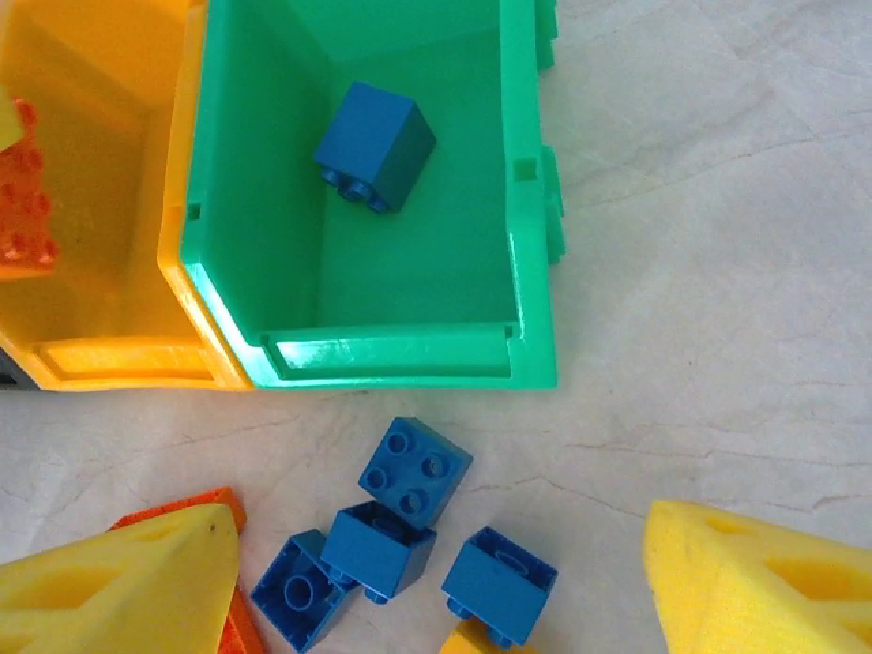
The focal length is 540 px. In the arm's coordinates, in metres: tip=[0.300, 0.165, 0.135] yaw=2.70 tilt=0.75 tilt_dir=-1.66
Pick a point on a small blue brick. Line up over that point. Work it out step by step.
Small blue brick: pixel (376, 146)
Spot straight below the gripper: (535, 488)
Error right in the image: about -0.050 m
Error up in the image: about 0.134 m
Image right, in the arm's axes = (cos(yaw), sin(yaw)) = (cos(2.70), sin(2.70)) = (-0.904, 0.427)
Image up, in the arm's axes = (-sin(yaw), cos(yaw)) = (-0.427, -0.904)
Move = error right * image right + error up * image up = -0.050 * (-0.904, 0.427) + 0.134 * (-0.427, -0.904) = (-0.012, -0.142) m
Goal = tip + move = (0.300, 0.165) + (-0.012, -0.142) = (0.288, 0.023) m
Distance to move = sqrt((-0.012)^2 + (-0.142)^2) = 0.143 m
Lined up already (within 0.02 m)? 0.143 >= 0.02, so no
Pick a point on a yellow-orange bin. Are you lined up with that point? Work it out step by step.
Yellow-orange bin: pixel (101, 67)
Spot straight below the gripper: (535, 488)
Error right in the image: about -0.203 m
Error up in the image: about 0.210 m
Image right, in the arm's axes = (cos(yaw), sin(yaw)) = (cos(2.70), sin(2.70)) = (-0.904, 0.427)
Image up, in the arm's axes = (-sin(yaw), cos(yaw)) = (-0.427, -0.904)
Move = error right * image right + error up * image up = -0.203 * (-0.904, 0.427) + 0.210 * (-0.427, -0.904) = (0.094, -0.277) m
Goal = tip + move = (0.300, 0.165) + (0.094, -0.277) = (0.394, -0.112) m
Distance to move = sqrt(0.094^2 + (-0.277)^2) = 0.293 m
Lined up (within 0.02 m)? 0.293 >= 0.02, so no
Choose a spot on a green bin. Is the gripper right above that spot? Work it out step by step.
Green bin: pixel (329, 293)
Spot straight below the gripper: (535, 488)
Error right in the image: about -0.088 m
Error up in the image: about 0.086 m
Image right, in the arm's axes = (cos(yaw), sin(yaw)) = (cos(2.70), sin(2.70)) = (-0.904, 0.427)
Image up, in the arm's axes = (-sin(yaw), cos(yaw)) = (-0.427, -0.904)
Move = error right * image right + error up * image up = -0.088 * (-0.904, 0.427) + 0.086 * (-0.427, -0.904) = (0.043, -0.115) m
Goal = tip + move = (0.300, 0.165) + (0.043, -0.115) = (0.343, 0.050) m
Distance to move = sqrt(0.043^2 + (-0.115)^2) = 0.123 m
Lined up (within 0.02 m)? 0.123 >= 0.02, so no
